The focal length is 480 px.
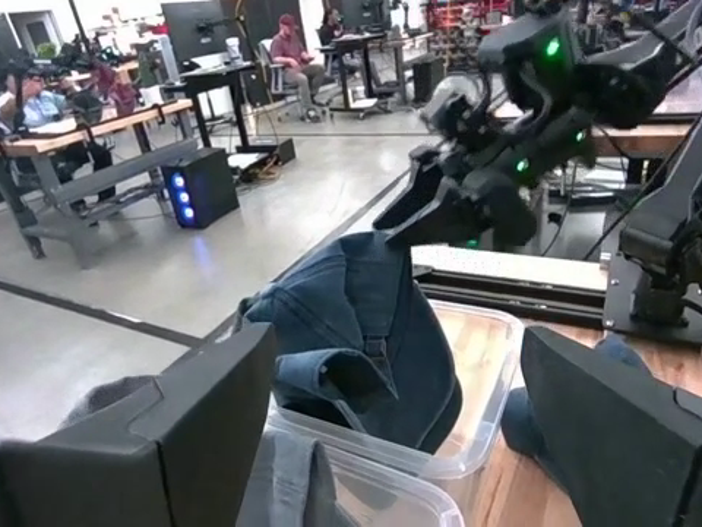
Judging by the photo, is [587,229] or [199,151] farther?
[199,151]

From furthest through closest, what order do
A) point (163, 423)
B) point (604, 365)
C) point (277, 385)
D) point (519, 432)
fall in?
point (519, 432) → point (277, 385) → point (604, 365) → point (163, 423)

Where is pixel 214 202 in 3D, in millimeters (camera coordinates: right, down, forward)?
(-1037, -461, 3639)

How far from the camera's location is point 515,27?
388mm

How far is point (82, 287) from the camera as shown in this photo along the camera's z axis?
2948 mm

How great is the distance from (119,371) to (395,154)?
327.3 centimetres

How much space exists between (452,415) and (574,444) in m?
0.416

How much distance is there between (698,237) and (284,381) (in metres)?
0.491

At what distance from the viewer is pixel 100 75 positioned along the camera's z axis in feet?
10.658

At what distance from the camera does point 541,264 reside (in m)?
0.795

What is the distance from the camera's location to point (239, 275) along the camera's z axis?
2.827 meters

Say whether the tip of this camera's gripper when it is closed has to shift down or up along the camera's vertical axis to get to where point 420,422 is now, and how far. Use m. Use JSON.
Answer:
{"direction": "down", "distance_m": 0.136}

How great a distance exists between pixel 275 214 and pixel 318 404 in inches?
131.32

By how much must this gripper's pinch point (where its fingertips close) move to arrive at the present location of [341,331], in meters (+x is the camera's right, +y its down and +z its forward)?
(-0.021, 0.041, 0.314)

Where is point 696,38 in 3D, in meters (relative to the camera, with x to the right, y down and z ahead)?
(0.324, -0.210, 0.431)

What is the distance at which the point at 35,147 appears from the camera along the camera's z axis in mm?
2850

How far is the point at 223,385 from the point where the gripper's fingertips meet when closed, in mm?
48

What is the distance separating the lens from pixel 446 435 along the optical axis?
47.4 centimetres

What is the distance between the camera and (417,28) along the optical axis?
552.6cm

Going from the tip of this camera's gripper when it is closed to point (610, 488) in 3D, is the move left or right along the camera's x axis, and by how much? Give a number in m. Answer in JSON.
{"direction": "right", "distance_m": 0.029}

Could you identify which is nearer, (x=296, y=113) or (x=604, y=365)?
(x=604, y=365)

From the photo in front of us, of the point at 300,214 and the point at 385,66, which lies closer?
the point at 300,214

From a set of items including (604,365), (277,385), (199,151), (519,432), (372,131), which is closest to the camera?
(604,365)

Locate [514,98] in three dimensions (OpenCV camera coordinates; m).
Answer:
(0.138, -0.139, 0.396)

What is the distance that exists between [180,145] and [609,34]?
299.4 cm

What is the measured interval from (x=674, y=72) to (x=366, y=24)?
224.85 inches

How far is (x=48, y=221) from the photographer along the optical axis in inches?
133.06
